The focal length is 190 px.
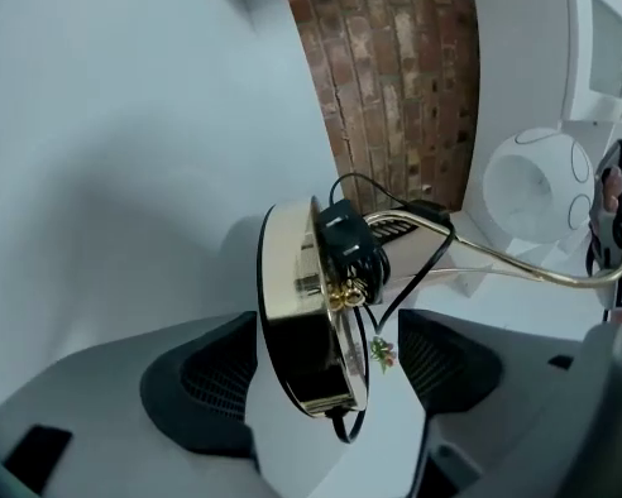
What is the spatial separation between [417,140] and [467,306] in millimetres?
669

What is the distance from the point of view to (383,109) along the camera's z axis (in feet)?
1.342

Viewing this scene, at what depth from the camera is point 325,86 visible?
37.6 cm

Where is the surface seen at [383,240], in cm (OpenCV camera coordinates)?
(20.2, -2.0, 50.8)

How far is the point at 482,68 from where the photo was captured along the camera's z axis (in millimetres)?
225

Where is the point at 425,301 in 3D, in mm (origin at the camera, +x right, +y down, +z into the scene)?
(441, 219, 670)

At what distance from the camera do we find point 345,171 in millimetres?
571

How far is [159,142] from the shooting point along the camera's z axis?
120 mm

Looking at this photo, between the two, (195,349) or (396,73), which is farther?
(396,73)

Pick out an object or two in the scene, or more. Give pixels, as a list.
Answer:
- black cord (420, 276)

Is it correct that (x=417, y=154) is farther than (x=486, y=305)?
No

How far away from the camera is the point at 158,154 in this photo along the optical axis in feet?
0.399

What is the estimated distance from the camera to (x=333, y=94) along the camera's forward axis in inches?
15.35

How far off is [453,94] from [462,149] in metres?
0.200

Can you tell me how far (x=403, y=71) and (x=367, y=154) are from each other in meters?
0.262

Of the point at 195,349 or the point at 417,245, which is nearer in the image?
the point at 195,349

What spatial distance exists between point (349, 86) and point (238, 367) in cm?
56.2

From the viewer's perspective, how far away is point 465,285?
2.045ft
